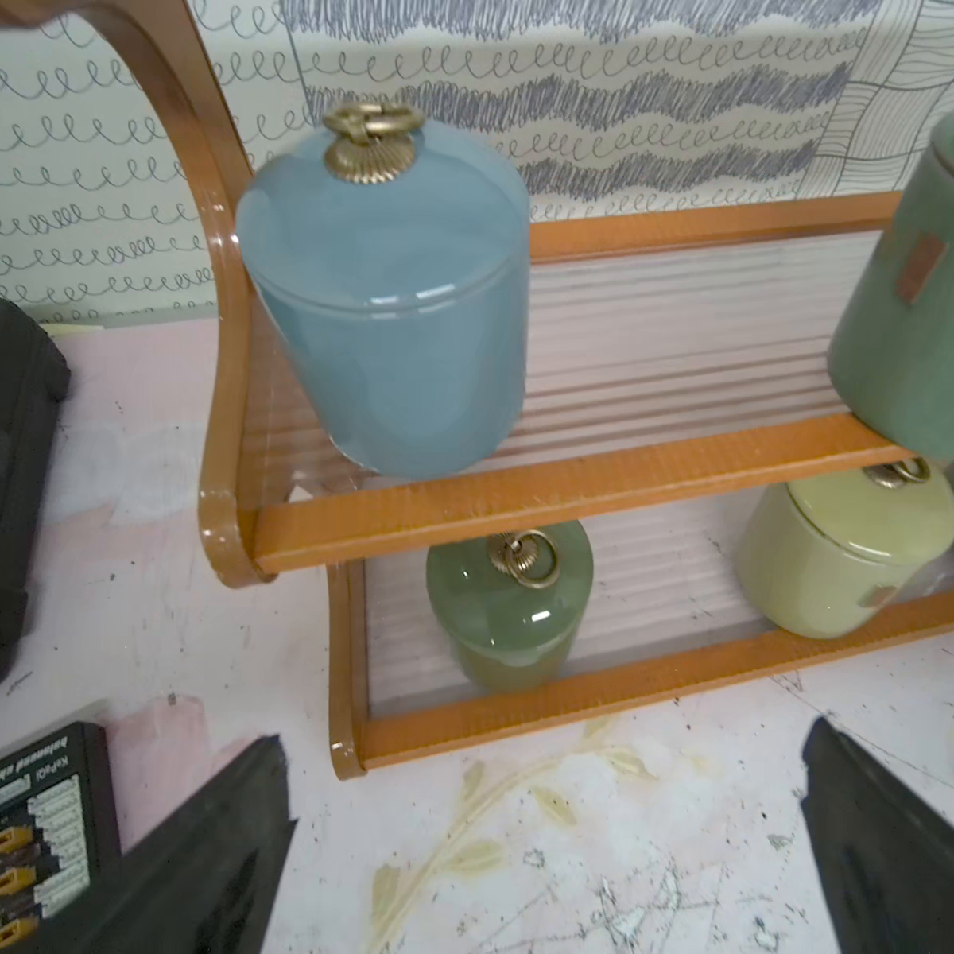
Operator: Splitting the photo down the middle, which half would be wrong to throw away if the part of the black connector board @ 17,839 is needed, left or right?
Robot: Left
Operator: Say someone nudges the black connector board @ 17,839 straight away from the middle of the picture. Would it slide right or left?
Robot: Left
